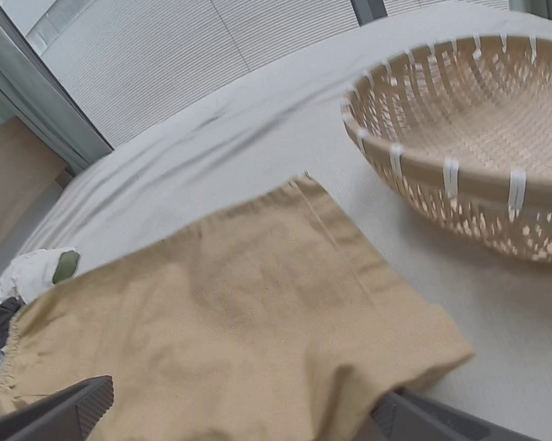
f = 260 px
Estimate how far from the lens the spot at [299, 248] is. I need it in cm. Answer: 20 centimetres
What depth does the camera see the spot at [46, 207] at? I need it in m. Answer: 0.99 metres
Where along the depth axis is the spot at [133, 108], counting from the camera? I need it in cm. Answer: 110 centimetres
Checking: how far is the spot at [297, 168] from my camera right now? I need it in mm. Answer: 314 millimetres
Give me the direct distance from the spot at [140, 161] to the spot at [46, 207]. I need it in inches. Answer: 32 inches
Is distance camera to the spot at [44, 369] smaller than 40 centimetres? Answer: yes
